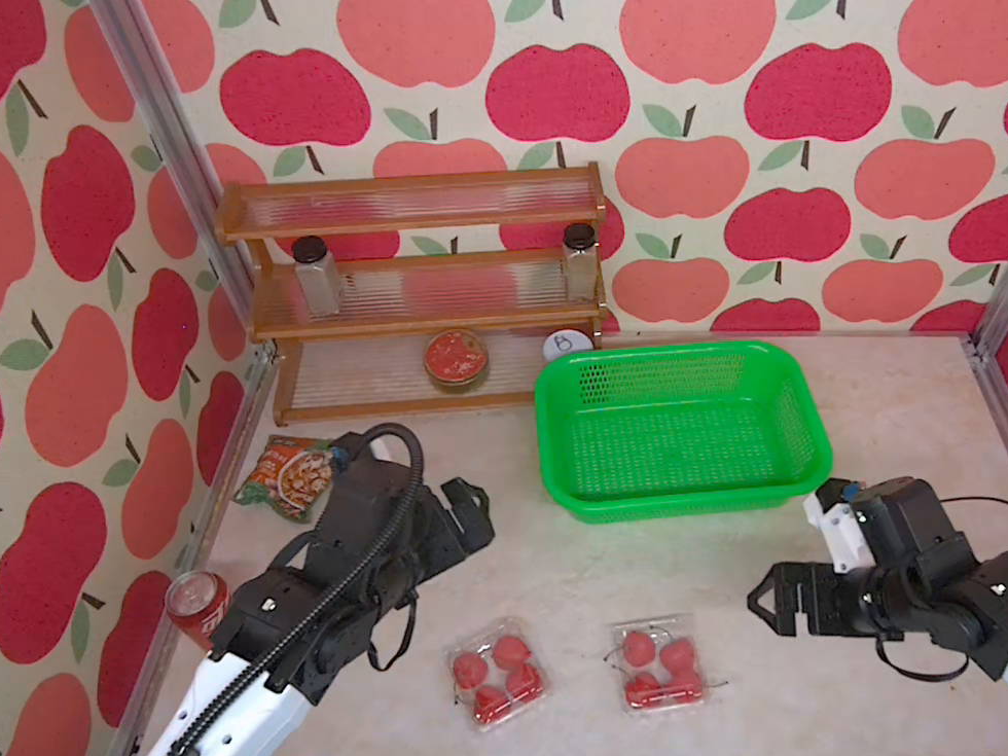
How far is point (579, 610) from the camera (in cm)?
93.8
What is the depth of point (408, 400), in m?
1.147
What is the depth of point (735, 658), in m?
0.895
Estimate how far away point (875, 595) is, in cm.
64.5
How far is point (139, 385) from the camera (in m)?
0.920
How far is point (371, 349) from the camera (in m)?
1.217
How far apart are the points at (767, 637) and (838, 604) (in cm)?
24.8
